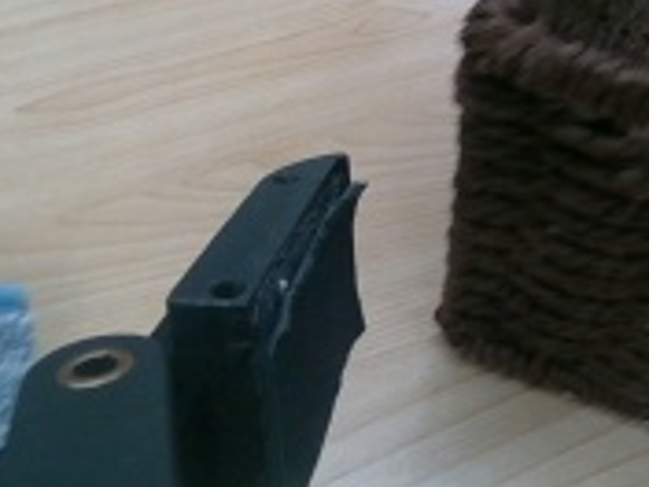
distance pixel (x=108, y=101) to pixel (x=617, y=296) (centimetres)	20.3
farther from lens, pixel (x=178, y=337) or pixel (x=470, y=201)	pixel (x=470, y=201)
depth order pixel (x=263, y=119) vs pixel (x=285, y=348) - farther	pixel (x=263, y=119)
estimated depth of pixel (x=540, y=64) (centimetres)	14.9
